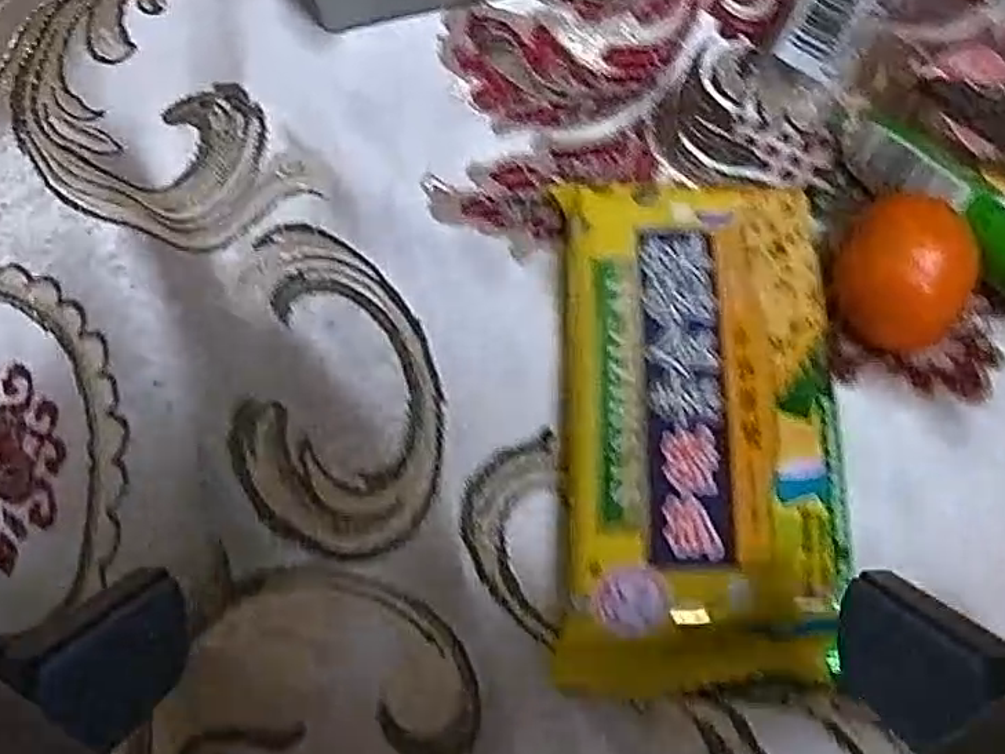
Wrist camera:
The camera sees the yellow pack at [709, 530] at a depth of 18.2 centimeters.
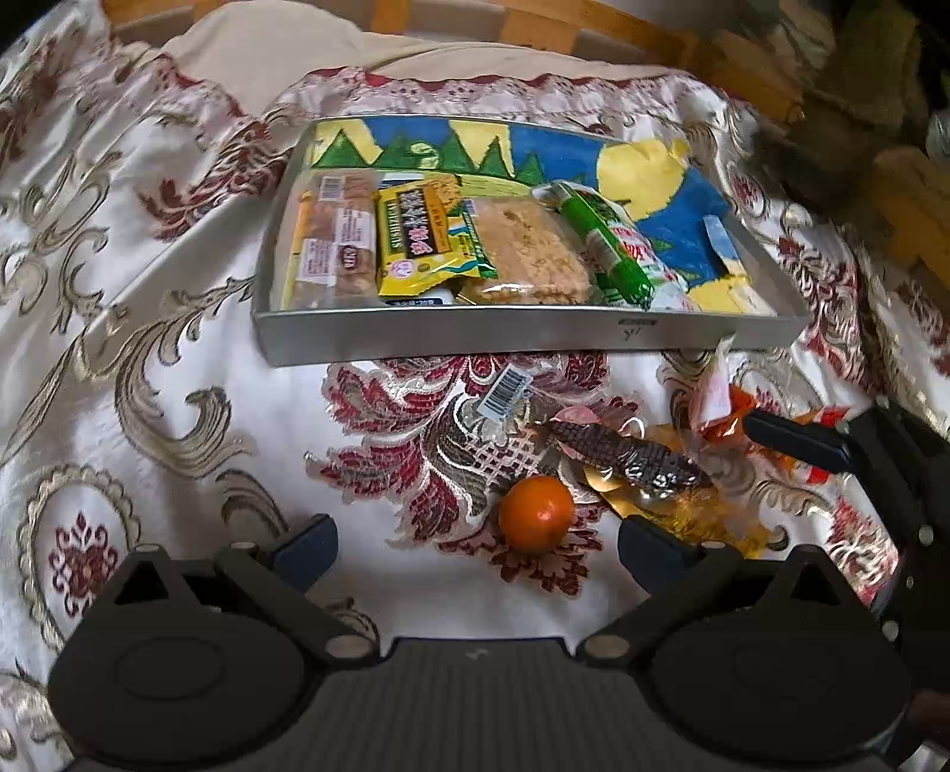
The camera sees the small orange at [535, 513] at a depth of 17.5 centimeters.
